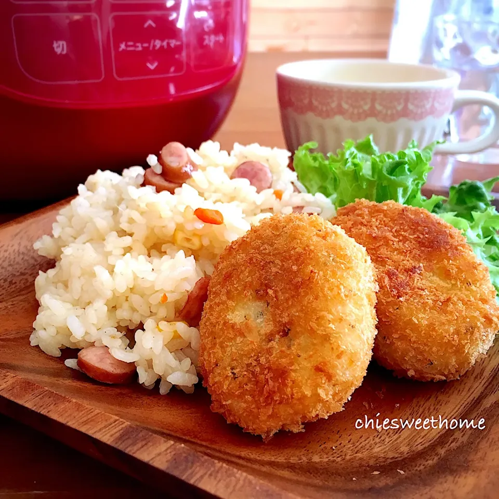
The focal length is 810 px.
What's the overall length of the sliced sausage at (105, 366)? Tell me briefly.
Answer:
Probably 22 mm.
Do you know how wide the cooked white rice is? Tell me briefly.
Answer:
Best guess: 131 mm.
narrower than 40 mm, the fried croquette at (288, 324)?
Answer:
no
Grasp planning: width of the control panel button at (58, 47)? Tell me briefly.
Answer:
Just about 41 mm.
